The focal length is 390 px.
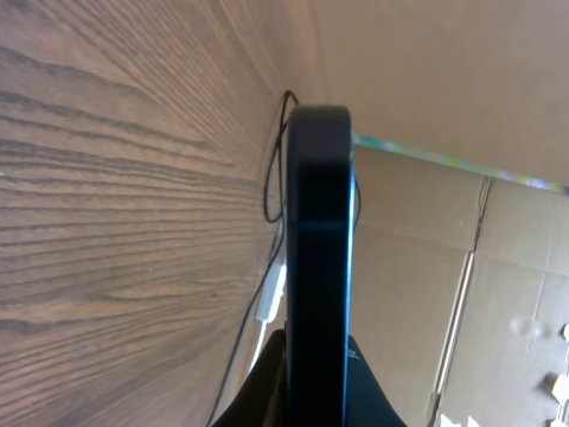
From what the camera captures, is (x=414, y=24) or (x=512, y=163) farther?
(x=512, y=163)

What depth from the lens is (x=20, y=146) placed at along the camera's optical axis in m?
0.164

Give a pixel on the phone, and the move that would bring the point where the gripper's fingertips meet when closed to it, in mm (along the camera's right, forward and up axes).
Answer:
[320,237], offset (-2, -36, 30)

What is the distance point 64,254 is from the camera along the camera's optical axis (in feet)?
0.662

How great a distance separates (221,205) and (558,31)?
1.483ft

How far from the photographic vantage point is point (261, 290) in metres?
0.652

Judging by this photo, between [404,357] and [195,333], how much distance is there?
2.526 ft

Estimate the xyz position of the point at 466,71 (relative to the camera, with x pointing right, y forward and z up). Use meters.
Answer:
(0.284, 0.575, 0.221)

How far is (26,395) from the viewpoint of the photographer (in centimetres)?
20.2

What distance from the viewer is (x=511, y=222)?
0.979m

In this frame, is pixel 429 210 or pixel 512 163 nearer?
pixel 512 163

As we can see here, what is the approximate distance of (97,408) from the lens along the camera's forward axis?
266 millimetres

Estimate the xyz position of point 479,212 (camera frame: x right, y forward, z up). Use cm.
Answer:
(52.8, 99.7, 0.1)

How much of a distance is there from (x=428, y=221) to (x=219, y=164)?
803 millimetres

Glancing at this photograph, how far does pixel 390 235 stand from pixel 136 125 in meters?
0.896

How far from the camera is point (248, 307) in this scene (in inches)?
23.53

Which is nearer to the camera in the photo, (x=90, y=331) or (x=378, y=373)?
(x=90, y=331)

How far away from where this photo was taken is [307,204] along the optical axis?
5.7 centimetres
